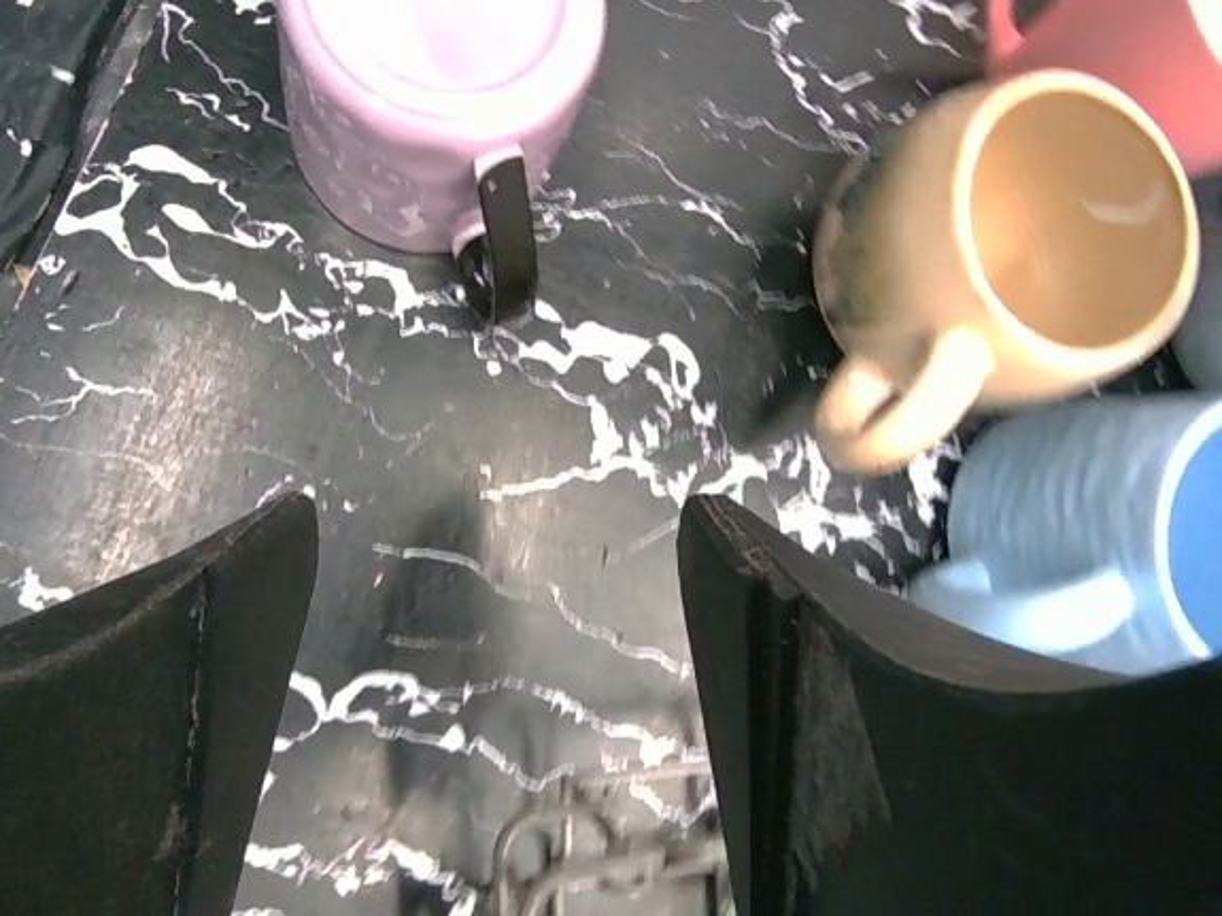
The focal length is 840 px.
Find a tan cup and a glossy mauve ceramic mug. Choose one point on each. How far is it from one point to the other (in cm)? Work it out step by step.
Tan cup: at (1006, 251), depth ≈ 29.8 cm
Glossy mauve ceramic mug: at (440, 22), depth ≈ 20.4 cm
Difference in the image plane ≈ 19.5 cm
Depth difference = 29.8 − 20.4 = 9.4 cm
Straight-line distance = √(difference in the image plane² + depth difference²) = √(19.5² + 9.4²) = 21.6 cm
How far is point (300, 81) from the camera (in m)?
0.21
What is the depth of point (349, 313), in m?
0.28
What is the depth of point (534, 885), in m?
0.27
